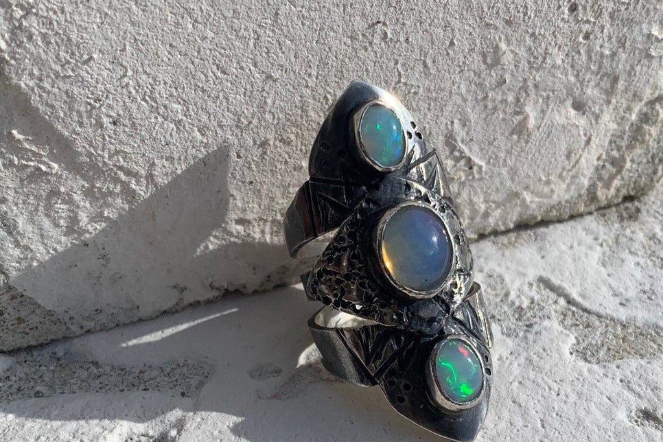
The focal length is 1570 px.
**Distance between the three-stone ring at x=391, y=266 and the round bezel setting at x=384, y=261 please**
0.001 m.

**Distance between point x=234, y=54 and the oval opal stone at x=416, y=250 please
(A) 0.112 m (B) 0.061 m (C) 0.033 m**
C

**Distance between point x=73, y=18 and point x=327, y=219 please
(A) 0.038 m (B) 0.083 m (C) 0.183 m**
A

